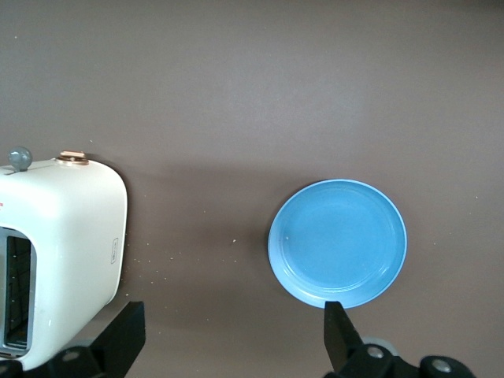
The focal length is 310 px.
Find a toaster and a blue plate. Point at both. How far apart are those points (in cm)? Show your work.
Toaster: pixel (64, 205), depth ≈ 31.5 cm
Blue plate: pixel (336, 243), depth ≈ 46.0 cm
Gap across the image ≈ 32.8 cm
Depth gap = 46.0 - 31.5 = 14.5 cm
Straight-line distance = √(gap across the image² + depth gap²) = √(32.8² + 14.5²) = 35.9 cm
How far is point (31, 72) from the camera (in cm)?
43.1
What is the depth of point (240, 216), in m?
0.462
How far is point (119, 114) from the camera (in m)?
0.438
